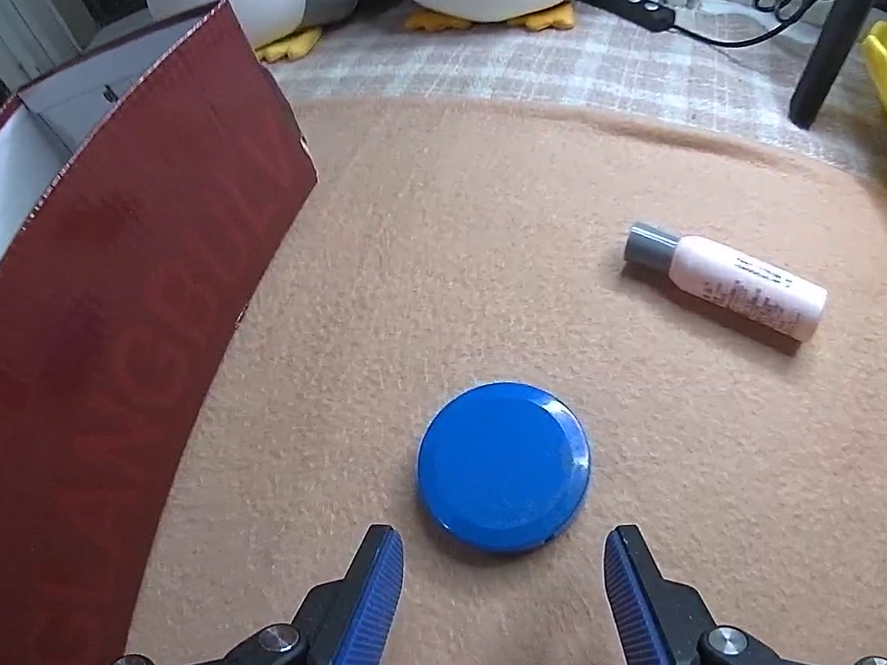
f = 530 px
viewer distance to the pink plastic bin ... Not in this picture
width of the disc ... 1.9 in
